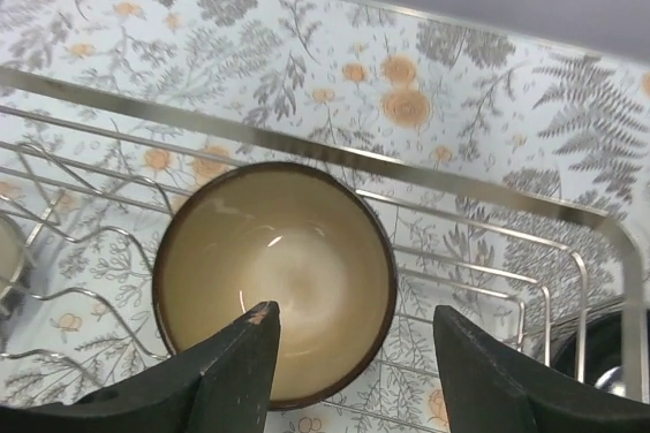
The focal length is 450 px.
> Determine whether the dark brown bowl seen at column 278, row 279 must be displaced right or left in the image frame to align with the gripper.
Right
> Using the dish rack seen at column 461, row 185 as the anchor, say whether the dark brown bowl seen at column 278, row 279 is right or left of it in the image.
Left
